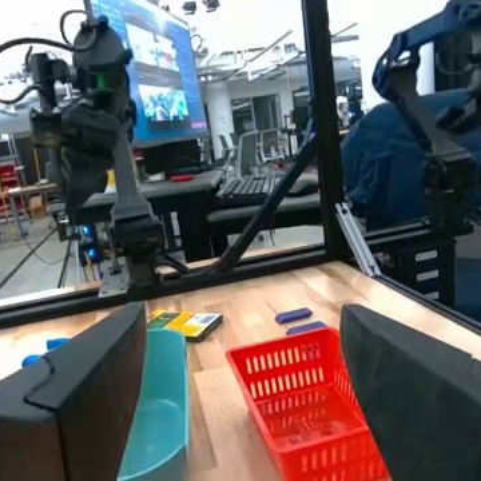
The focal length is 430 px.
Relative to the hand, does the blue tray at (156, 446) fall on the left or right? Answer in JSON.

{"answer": "left"}

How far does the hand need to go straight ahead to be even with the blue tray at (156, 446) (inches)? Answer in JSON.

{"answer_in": 7.5}

